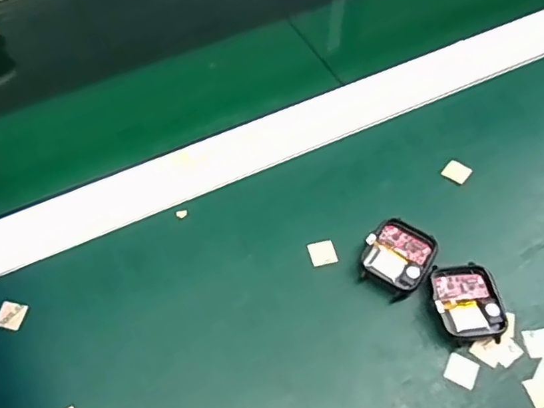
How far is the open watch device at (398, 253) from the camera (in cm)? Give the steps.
Endpoints: (365, 239), (427, 274)
Real size: about 4.3 cm
Apparent size = sqrt((427 - 365)^2 + (274 - 239)^2) = 71 px
Focal length: about 530 px
Depth = focal length * real size / apparent size = 530 * 4.3 / 71 = 32.1 cm
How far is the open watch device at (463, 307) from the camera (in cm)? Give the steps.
Endpoints: (470, 262), (470, 343)
Real size: about 4.6 cm
Apparent size = 343 - 262 = 81 px
Depth = focal length * real size / apparent size = 530 * 4.6 / 81 = 30.1 cm
